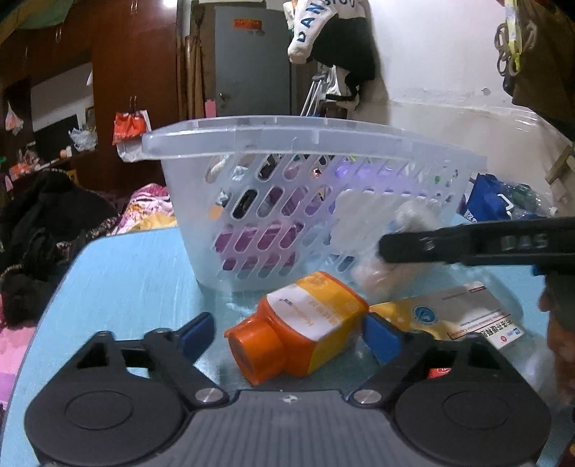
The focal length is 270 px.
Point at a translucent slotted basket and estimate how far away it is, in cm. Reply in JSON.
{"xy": [254, 187], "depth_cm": 16.9}
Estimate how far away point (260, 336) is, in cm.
13.7
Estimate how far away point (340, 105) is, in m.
1.356
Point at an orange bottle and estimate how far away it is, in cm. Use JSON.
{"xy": [306, 322], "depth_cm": 14.1}
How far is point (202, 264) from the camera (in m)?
0.208
